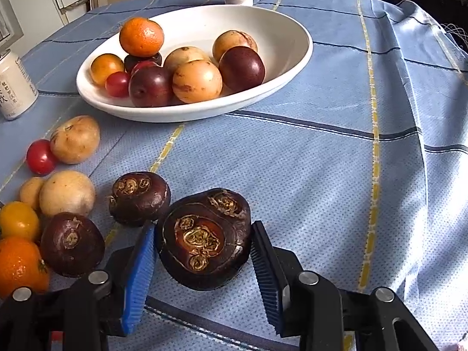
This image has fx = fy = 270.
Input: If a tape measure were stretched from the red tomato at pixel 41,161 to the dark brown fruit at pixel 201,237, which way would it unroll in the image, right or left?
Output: right
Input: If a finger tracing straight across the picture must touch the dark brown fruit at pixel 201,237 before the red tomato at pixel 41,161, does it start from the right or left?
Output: right
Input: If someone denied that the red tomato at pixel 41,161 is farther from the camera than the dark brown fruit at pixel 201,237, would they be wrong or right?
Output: wrong
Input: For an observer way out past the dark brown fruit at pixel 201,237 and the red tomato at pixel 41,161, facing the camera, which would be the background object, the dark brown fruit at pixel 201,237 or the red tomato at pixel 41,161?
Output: the dark brown fruit
